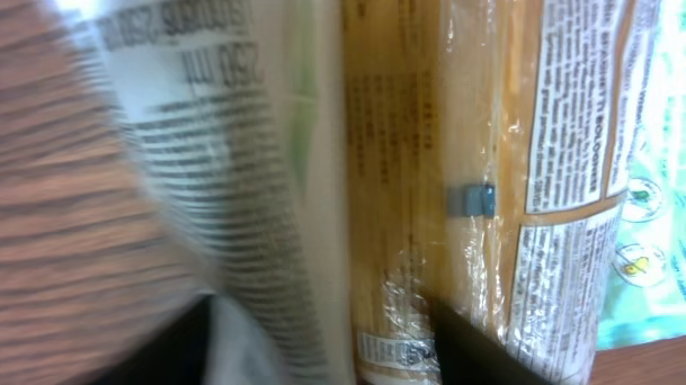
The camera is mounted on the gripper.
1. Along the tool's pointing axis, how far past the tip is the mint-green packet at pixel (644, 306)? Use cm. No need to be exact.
Around 4 centimetres
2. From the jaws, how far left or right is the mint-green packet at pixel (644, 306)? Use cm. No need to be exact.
Right 13 centimetres
